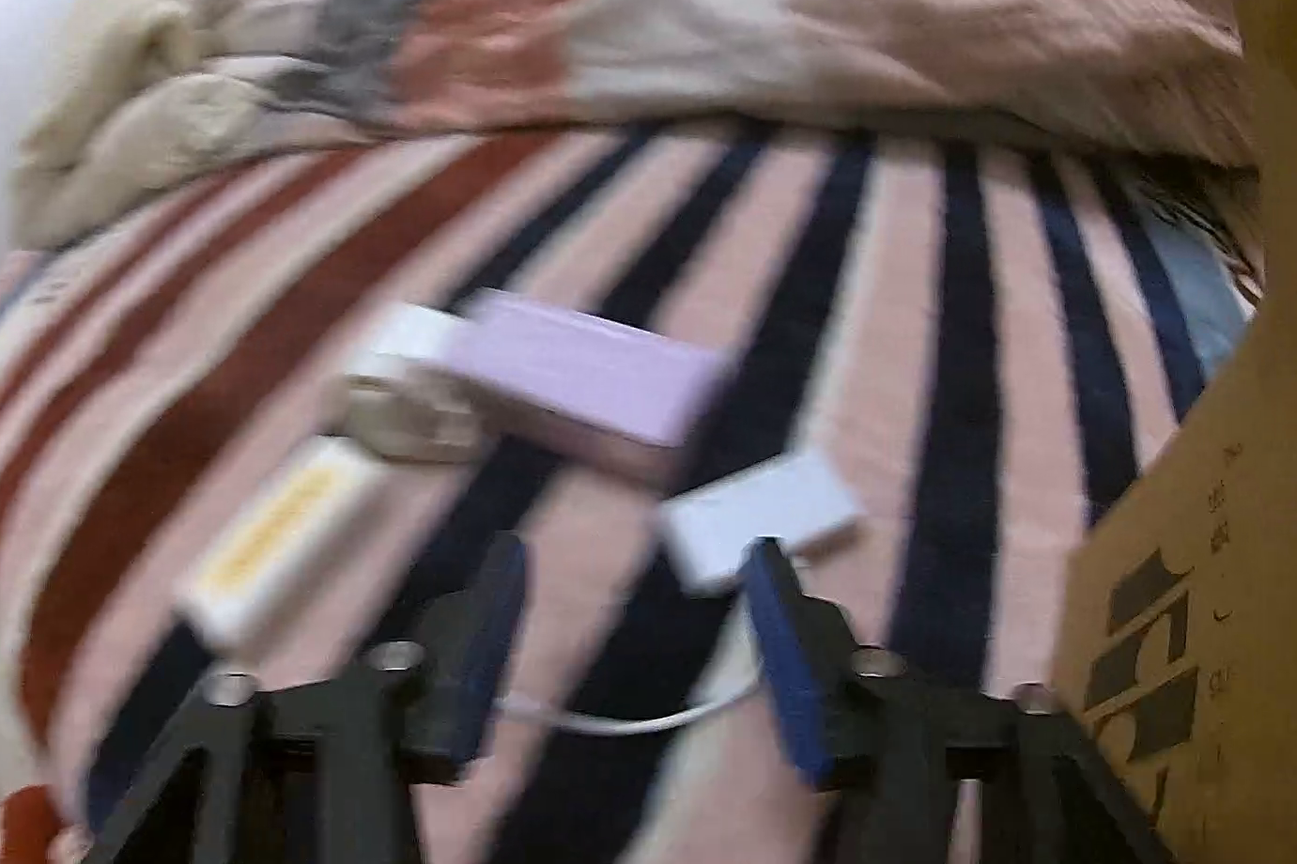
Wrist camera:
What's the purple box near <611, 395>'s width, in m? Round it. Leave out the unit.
0.04

